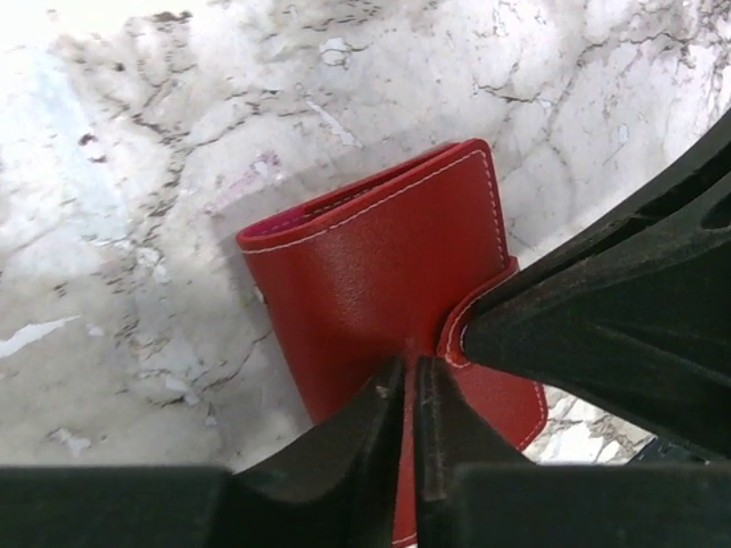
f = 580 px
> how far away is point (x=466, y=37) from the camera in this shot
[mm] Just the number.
169
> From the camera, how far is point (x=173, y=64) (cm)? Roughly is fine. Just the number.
13
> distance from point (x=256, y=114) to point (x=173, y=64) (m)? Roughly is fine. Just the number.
0.02
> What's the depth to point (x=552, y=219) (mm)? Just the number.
205
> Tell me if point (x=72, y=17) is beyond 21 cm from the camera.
no
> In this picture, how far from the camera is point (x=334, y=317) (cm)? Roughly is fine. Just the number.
14
